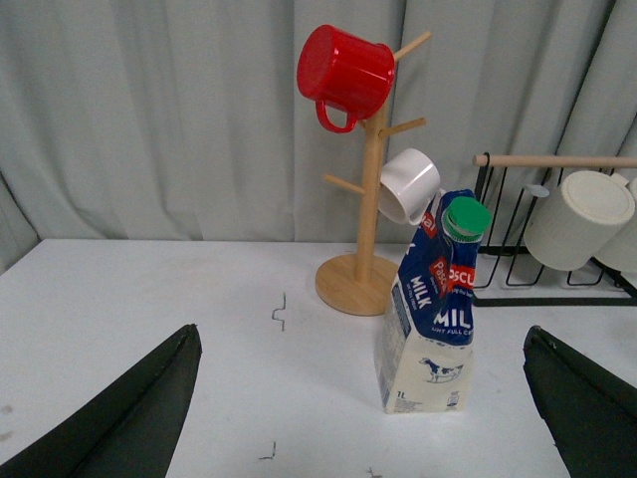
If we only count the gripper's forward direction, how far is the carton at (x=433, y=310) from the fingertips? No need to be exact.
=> 15 centimetres
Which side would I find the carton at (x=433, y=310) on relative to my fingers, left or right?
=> right
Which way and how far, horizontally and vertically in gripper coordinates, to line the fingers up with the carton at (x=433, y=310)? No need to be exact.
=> right 7 centimetres; down 11 centimetres
